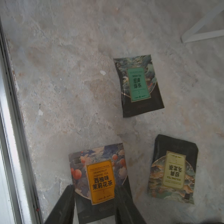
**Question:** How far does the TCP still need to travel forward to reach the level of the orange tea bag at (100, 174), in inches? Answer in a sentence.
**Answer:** Measured along the approach axis, the fingertips are short of the orange tea bag at (100, 174) by 2.5 in.

